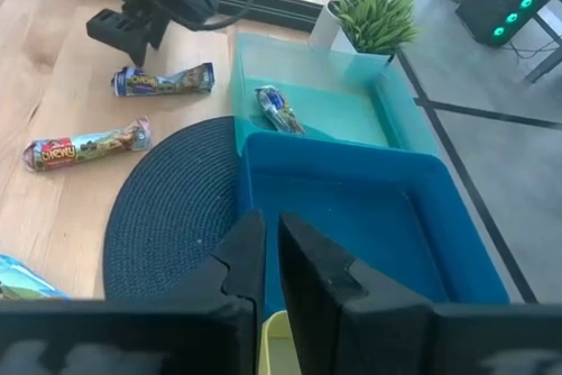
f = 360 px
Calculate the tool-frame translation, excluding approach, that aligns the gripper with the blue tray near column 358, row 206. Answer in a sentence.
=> Move the gripper 150 mm right and 152 mm down.
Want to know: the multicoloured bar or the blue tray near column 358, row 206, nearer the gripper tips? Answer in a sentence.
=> I'd say the multicoloured bar.
